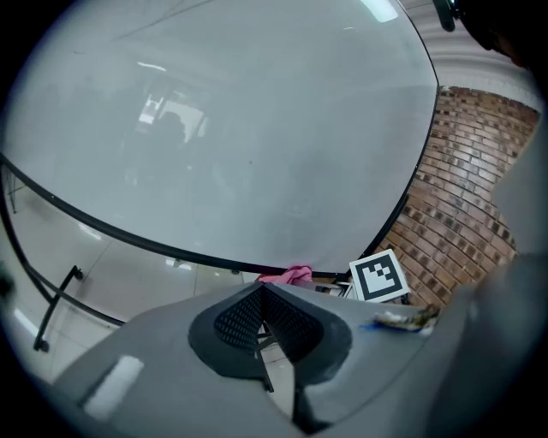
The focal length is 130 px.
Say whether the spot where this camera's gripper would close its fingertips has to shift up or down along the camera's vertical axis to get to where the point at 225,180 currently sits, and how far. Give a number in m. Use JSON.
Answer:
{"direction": "up", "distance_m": 0.110}

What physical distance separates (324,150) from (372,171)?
0.133 m

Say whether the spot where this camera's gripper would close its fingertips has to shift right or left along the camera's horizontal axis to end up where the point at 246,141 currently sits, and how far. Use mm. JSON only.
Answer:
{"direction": "left", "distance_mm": 50}

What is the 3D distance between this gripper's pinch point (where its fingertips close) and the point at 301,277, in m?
0.166

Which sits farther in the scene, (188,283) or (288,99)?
(188,283)

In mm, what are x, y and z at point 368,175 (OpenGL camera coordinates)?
(195, 91, -234)

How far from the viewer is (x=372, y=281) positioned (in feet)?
0.431

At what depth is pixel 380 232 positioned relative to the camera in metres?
0.327

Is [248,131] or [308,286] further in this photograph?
[308,286]

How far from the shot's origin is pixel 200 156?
15.3cm

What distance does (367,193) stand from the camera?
0.830ft

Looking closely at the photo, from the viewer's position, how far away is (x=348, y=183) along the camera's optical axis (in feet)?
0.755

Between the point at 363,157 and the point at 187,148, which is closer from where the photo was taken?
the point at 187,148

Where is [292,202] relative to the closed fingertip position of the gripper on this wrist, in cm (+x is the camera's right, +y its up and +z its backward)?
(1.9, 8.1, -10.9)

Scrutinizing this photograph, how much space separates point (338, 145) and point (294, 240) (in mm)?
196

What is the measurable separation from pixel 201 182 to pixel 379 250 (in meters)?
0.888

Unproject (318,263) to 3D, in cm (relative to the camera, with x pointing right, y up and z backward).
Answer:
(10.9, -11.7, -31.4)

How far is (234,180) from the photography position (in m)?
0.180

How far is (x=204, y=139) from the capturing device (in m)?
0.145

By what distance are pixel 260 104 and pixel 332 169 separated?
155 mm

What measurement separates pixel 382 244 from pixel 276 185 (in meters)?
0.785

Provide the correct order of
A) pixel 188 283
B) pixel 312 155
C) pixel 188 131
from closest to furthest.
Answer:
1. pixel 188 131
2. pixel 312 155
3. pixel 188 283

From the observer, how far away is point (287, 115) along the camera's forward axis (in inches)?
6.10

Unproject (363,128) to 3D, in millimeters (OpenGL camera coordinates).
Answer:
(162, 169, -185)

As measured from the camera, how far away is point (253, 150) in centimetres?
16.9

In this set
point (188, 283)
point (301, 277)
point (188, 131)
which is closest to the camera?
point (188, 131)

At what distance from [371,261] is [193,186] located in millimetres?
274
